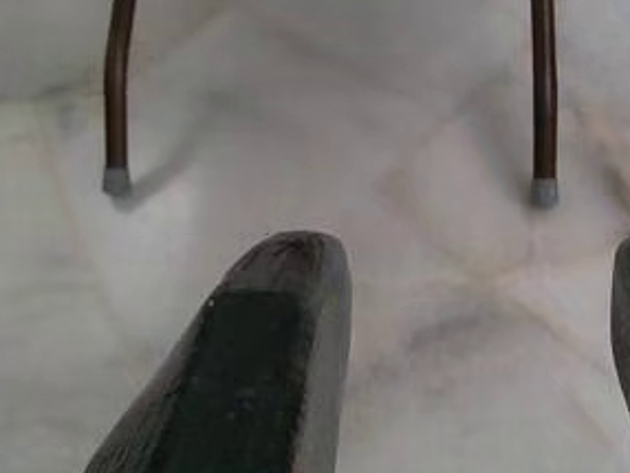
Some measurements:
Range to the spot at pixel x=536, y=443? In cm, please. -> Depth: 73 cm.
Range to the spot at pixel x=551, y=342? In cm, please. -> Depth: 76 cm.
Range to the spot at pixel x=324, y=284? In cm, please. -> Depth: 8 cm.
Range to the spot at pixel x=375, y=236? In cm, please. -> Depth: 84 cm.
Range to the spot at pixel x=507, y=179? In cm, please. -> Depth: 84 cm.
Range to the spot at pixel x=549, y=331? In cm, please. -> Depth: 77 cm.
